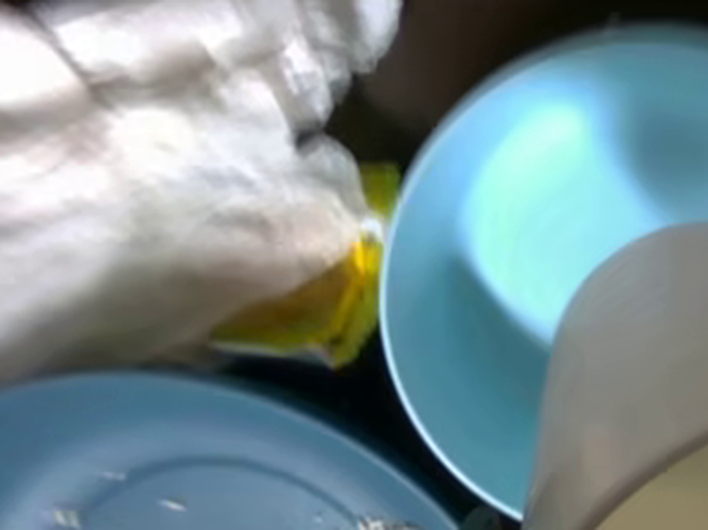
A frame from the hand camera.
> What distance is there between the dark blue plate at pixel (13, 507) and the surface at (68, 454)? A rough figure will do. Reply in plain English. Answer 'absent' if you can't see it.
Roughly 0.03 m.
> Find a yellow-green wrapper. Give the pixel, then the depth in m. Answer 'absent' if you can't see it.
(310, 303), 0.21 m
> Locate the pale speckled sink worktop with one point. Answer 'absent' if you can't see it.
absent
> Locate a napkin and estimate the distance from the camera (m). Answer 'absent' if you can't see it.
(109, 147), 0.21 m
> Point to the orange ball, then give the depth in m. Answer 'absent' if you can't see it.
absent
